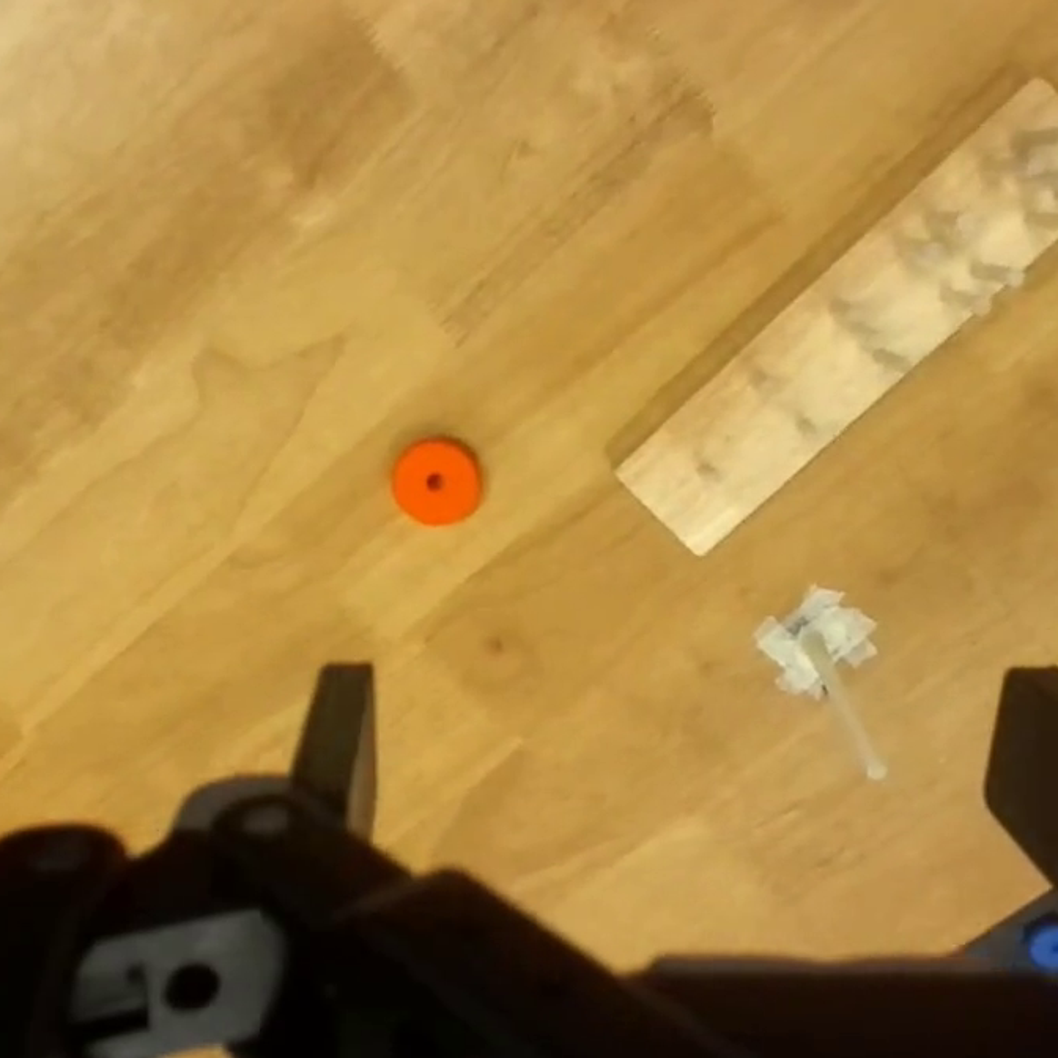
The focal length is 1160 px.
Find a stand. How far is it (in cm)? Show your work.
Position in the image: (871, 315)
Edges: (823, 270), (912, 369)
Size in pixels = sqrt((912 - 823)^2 + (369 - 270)^2) = 133 px
Real size: about 5.4 cm
Distance from the camera = focal length * real size / size in pixels = 1160 * 5.4 / 133 = 47.1 cm
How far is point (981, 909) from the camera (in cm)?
55.3
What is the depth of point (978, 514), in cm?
49.2
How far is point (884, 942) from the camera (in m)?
0.560
